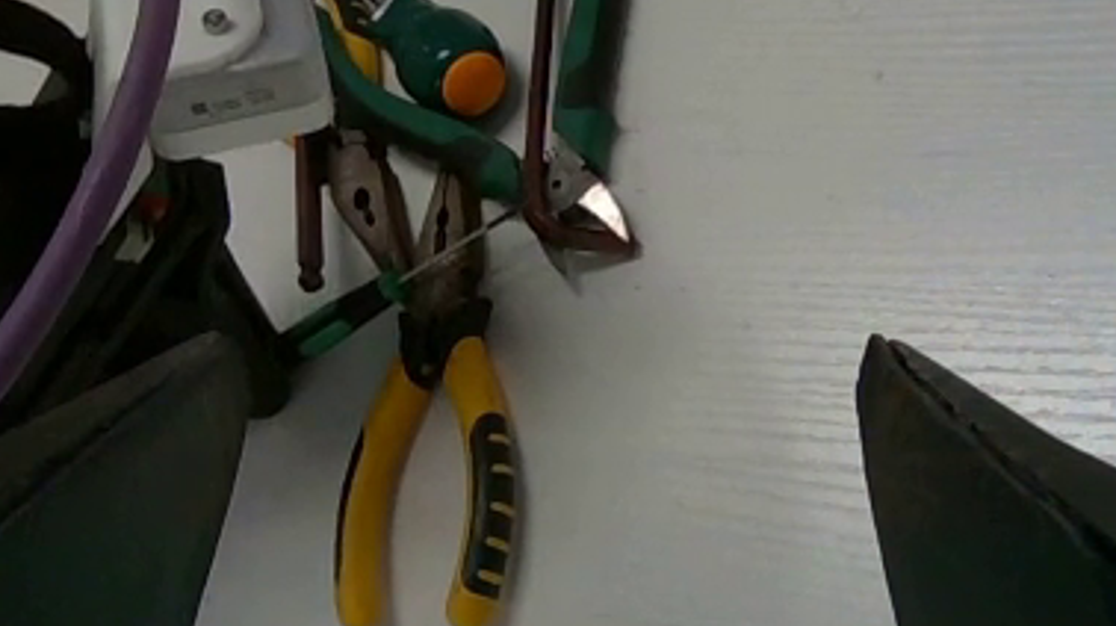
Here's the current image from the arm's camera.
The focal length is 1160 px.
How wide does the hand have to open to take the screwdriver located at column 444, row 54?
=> ~3.0 cm
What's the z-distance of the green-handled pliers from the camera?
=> ~34.1 cm
